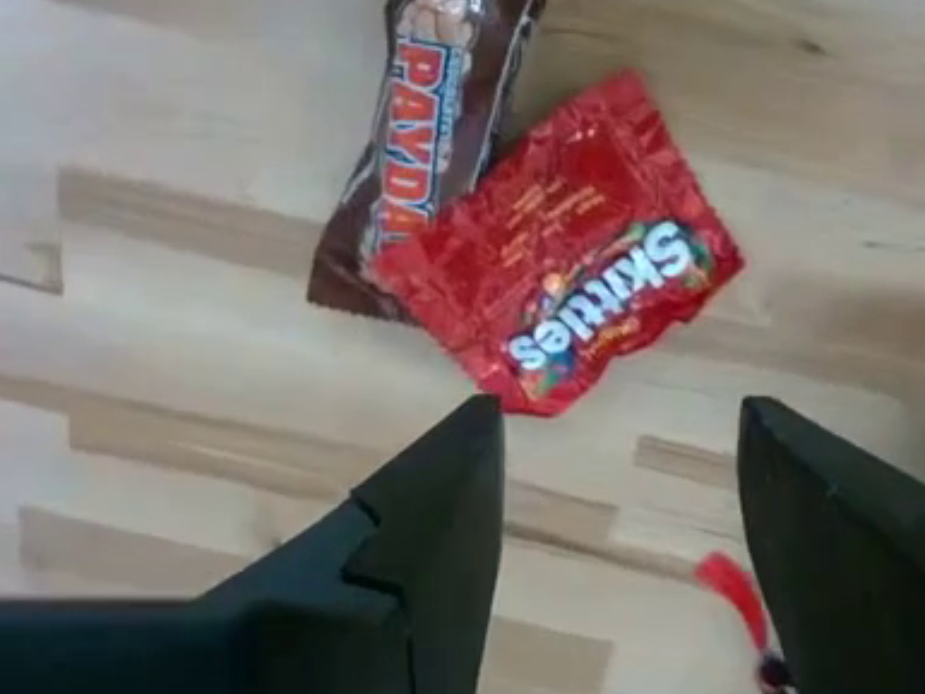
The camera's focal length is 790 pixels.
For someone standing opposite the camera and facing it, is the red crinkly packet at pixel (582, 291) to their left or right of the dark brown bar?
=> left
To swap the red crinkly packet at pixel (582, 291) and the dark brown bar, which way should someone at the camera slide the dark brown bar, right or left?
=> right
